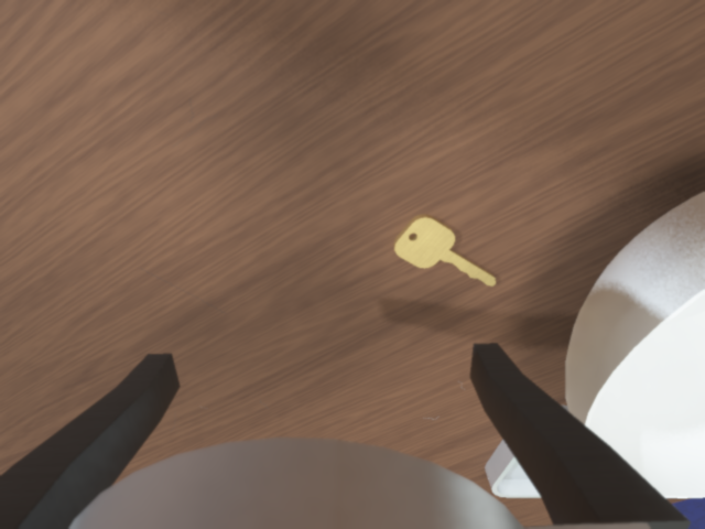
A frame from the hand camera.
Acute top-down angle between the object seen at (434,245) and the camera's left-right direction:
34 degrees
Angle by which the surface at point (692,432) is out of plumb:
26 degrees
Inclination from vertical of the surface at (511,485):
1 degree
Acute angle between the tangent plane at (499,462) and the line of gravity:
0 degrees
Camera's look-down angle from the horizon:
54 degrees
